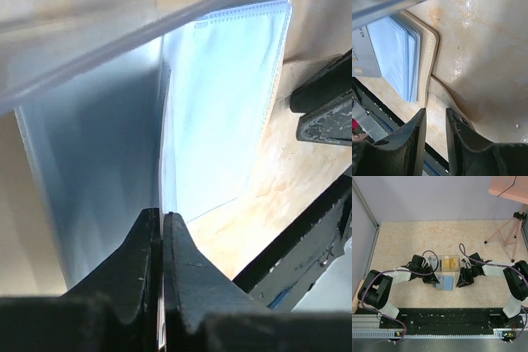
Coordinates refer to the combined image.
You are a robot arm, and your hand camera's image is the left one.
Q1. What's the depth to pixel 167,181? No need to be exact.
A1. 18 centimetres

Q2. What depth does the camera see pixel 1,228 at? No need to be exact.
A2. 13 centimetres

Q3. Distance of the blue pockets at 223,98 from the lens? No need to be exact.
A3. 18 centimetres

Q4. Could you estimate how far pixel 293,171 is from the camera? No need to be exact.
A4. 30 centimetres

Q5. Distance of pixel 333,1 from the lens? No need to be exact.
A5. 23 centimetres

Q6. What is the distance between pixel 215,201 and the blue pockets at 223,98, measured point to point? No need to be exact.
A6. 6 centimetres

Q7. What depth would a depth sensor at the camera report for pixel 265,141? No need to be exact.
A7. 24 centimetres

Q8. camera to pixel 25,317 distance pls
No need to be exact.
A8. 3 centimetres

